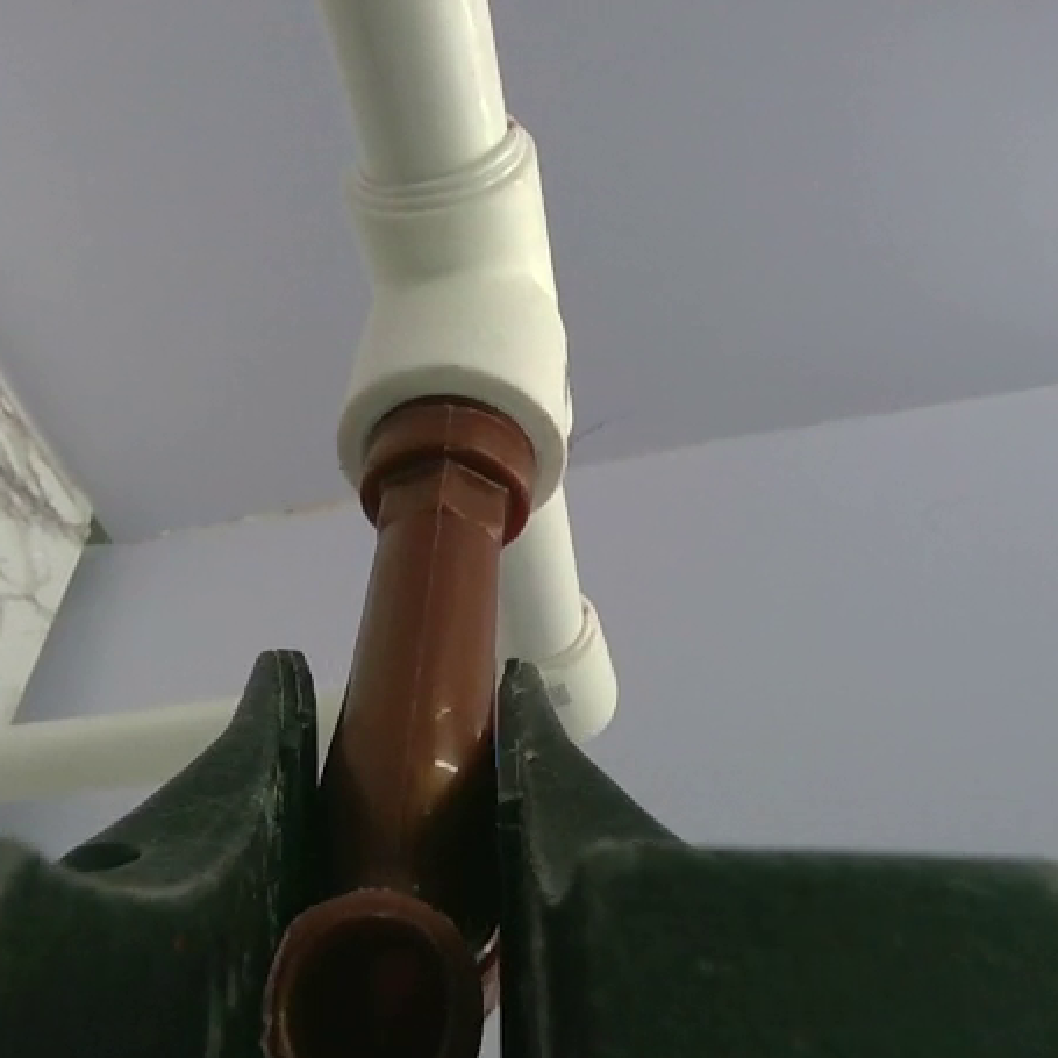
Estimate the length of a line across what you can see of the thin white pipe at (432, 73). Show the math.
Physical span ~ 2.3 cm
Edges: (346, 88), (497, 63)
Span in pixels = sqrt((497 - 346)**2 + (88 - 63)**2) = 153 px
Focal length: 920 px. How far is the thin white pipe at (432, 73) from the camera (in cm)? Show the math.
Distance from the camera = focal length * physical span / span in pixels = 920 * 2.3 / 153 = 13.8 cm
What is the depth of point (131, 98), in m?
0.535
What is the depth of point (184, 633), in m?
0.692
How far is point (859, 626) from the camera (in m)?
0.571
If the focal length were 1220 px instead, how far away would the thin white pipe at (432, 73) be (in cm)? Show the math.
Distance from the camera = focal length * physical span / span in pixels = 1220 * 2.3 / 153 = 18.3 cm
